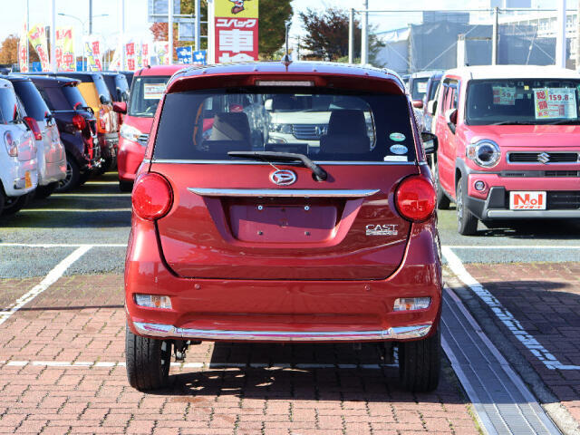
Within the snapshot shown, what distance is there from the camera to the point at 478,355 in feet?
20.7

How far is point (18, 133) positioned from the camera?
12492 mm

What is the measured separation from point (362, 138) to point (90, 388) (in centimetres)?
203

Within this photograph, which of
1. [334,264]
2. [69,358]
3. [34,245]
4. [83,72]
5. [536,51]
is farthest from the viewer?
[536,51]

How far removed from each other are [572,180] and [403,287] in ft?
22.5

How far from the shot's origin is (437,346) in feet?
17.5

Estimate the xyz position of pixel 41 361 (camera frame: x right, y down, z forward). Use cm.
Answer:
(-151, 87, 611)

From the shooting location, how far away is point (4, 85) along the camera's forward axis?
41.6 ft

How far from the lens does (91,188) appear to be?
17.9 metres

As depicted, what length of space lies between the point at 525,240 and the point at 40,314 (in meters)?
6.04

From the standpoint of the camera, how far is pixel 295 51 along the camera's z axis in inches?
2472

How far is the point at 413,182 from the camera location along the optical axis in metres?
4.99

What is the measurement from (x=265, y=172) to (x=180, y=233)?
0.51 meters

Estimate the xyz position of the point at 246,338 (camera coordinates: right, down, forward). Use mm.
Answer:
(-212, 595, 4957)

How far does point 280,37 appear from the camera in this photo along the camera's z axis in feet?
242

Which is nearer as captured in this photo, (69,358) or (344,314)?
(344,314)

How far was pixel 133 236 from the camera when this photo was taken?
199 inches

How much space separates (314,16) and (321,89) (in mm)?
68662

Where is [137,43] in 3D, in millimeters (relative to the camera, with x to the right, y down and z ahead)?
(-9920, -11275, 65500)

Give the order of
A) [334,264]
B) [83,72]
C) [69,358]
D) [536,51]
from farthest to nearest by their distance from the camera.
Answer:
[536,51] → [83,72] → [69,358] → [334,264]

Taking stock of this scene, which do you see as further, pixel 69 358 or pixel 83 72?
pixel 83 72

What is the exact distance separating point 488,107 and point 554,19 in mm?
67913
